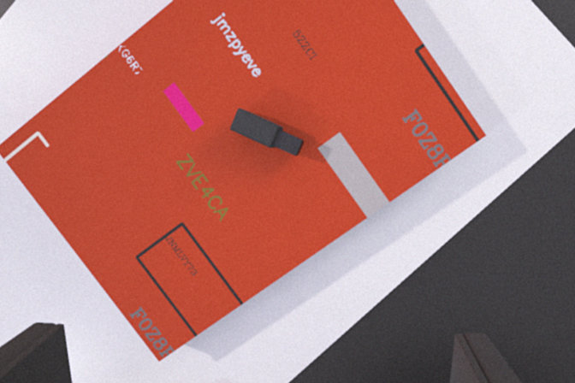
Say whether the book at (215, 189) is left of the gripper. yes
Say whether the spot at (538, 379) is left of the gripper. no
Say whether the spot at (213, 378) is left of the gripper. yes
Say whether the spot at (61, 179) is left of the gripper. yes
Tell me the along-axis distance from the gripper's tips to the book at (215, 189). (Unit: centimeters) 13.0 centimeters
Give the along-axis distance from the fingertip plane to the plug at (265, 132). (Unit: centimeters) 11.9 centimeters
